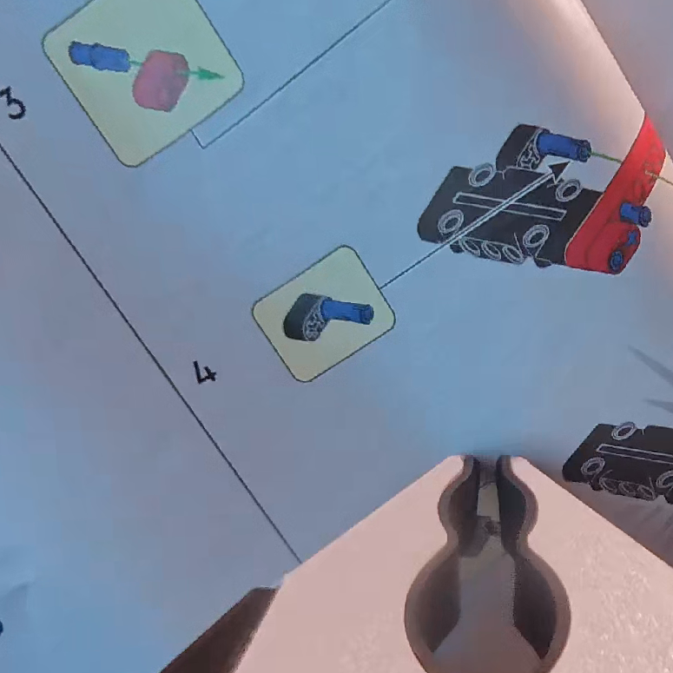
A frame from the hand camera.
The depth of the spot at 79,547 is 14.7 centimeters.
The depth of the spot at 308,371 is 14.6 centimeters.
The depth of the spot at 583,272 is 14.3 centimeters.
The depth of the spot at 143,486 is 14.7 centimeters.
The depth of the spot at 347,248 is 14.7 centimeters.
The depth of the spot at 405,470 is 14.2 centimeters.
